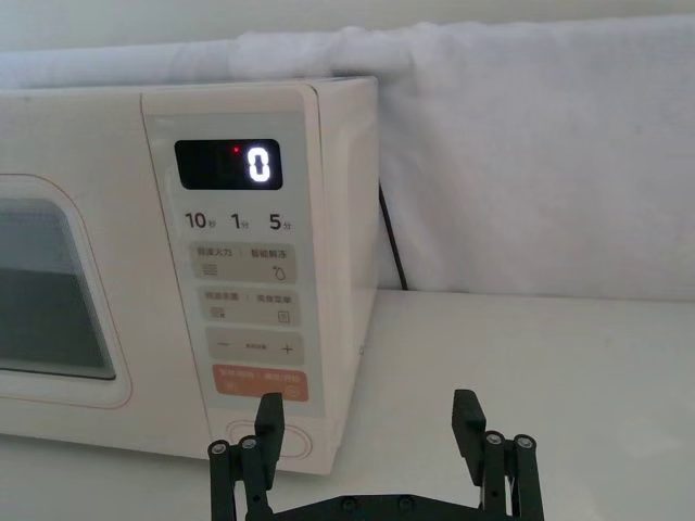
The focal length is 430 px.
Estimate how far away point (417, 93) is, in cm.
44.4
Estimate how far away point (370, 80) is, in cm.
39.8
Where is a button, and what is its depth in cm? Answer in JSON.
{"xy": [240, 380], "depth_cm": 25.7}
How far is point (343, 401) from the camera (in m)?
0.310
